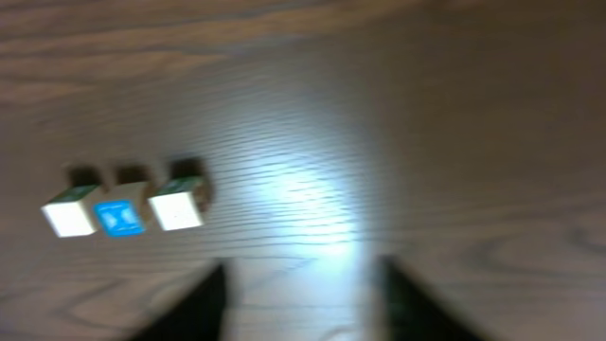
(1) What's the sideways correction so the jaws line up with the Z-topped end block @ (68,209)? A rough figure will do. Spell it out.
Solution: Eighteen centimetres left
